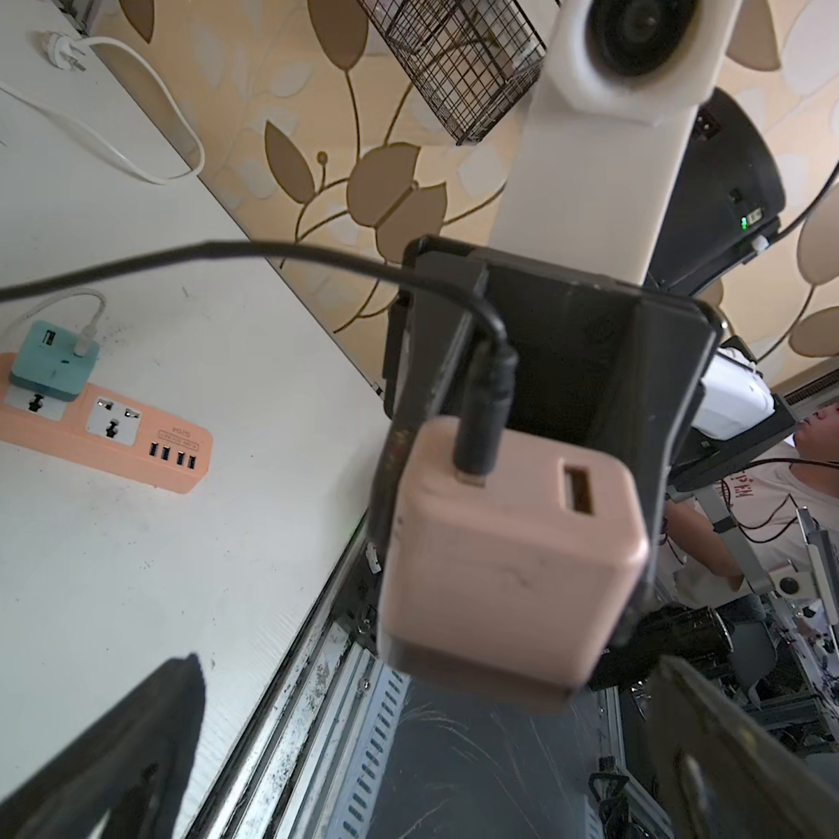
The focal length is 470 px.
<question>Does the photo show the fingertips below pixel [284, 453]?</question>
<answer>Yes.</answer>
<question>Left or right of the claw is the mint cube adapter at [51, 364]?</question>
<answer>With respect to the fingers, the mint cube adapter at [51, 364] is located on the left.</answer>
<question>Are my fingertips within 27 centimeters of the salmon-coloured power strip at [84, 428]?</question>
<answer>No.</answer>
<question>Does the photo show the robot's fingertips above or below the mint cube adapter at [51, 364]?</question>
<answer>The robot's fingertips appear below the mint cube adapter at [51, 364] in the photo.</answer>
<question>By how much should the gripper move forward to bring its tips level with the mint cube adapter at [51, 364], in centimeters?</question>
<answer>The axial distance from the jaws to the mint cube adapter at [51, 364] is 23.8 centimeters.</answer>
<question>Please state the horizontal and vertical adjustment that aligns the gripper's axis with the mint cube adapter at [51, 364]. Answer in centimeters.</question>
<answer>The alignment correction needed for the mint cube adapter at [51, 364] in the gripper's frame is 25.4 centimeters to the left and 2.5 centimeters down.</answer>
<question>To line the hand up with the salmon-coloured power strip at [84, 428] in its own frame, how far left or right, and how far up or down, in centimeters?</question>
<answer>The sideways and vertical offset from the gripper's axis to the salmon-coloured power strip at [84, 428] is 25.4 centimeters to the left and 7.6 centimeters down.</answer>
